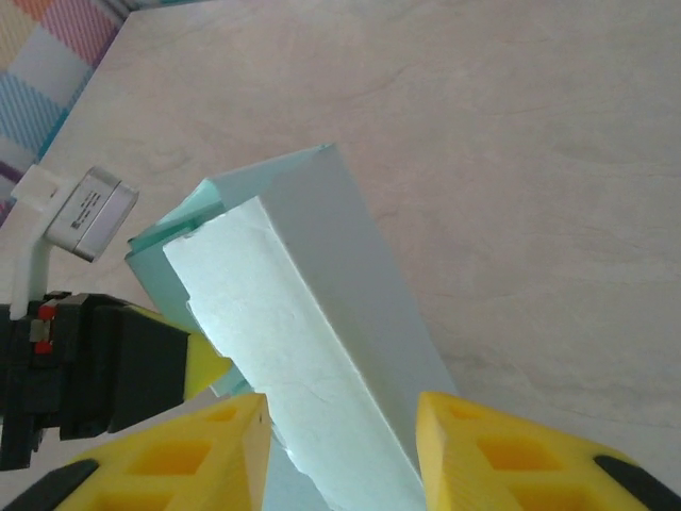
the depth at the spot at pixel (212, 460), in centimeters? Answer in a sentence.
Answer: The spot at pixel (212, 460) is at a depth of 6.4 centimeters.
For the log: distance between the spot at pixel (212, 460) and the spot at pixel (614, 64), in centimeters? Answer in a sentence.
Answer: The 3D distance between the spot at pixel (212, 460) and the spot at pixel (614, 64) comes to 34.8 centimeters.
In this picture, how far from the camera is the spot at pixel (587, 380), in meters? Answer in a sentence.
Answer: The distance from the camera to the spot at pixel (587, 380) is 0.228 meters.
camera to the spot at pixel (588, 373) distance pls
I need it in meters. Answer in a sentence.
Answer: The camera is separated from the spot at pixel (588, 373) by 0.229 meters.
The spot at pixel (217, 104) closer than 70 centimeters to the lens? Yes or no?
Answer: yes
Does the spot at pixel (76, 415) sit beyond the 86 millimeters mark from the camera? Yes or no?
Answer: yes
